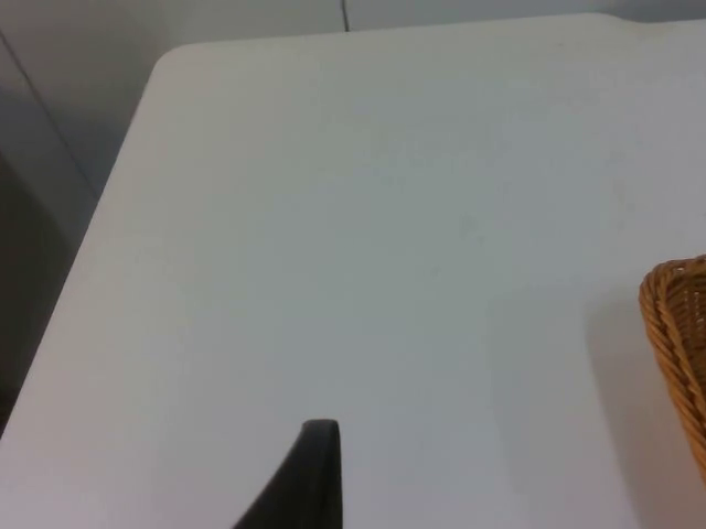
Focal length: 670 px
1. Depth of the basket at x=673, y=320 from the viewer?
It's roughly 40.1 centimeters from the lens.
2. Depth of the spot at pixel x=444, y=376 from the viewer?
It's roughly 46.4 centimeters from the lens.
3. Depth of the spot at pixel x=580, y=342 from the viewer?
It's roughly 47.2 centimeters from the lens.
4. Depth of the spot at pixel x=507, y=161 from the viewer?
It's roughly 60.5 centimeters from the lens.
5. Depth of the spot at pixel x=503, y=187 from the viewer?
It's roughly 58.3 centimeters from the lens.
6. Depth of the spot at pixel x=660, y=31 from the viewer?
It's roughly 71.7 centimeters from the lens.
